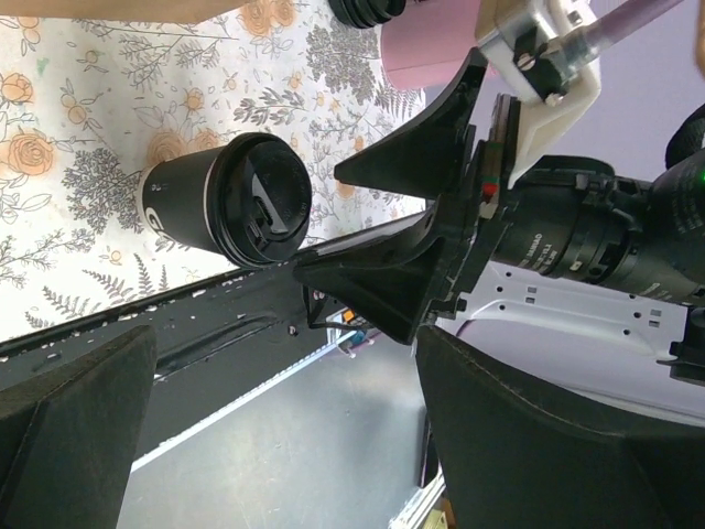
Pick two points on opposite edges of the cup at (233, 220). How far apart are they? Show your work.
Actual size ≈ 8.0 cm
Edge pixels: (208, 149), (250, 268)
Apparent size = √((250 - 208)² + (268 - 149)²) = 126 px
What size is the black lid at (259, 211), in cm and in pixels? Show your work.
Actual size ≈ 8.5 cm
Edge pixels: (259, 133), (259, 267)
Apparent size = 267 - 133 = 134 px
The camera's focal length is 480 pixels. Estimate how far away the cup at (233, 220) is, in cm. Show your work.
Distance from the camera = focal length · actual size / apparent size = 480 · 8.0 / 126 = 30.5 cm
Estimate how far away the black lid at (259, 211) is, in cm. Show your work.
Distance from the camera = focal length · actual size / apparent size = 480 · 8.5 / 134 = 30.4 cm
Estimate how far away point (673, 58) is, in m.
0.602
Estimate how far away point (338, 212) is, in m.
0.579
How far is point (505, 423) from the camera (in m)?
0.088
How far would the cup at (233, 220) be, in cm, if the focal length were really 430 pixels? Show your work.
Distance from the camera = focal length · actual size / apparent size = 430 · 8.0 / 126 = 27.3 cm
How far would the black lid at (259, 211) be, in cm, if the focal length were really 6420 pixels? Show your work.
Distance from the camera = focal length · actual size / apparent size = 6420 · 8.5 / 134 = 407.2 cm
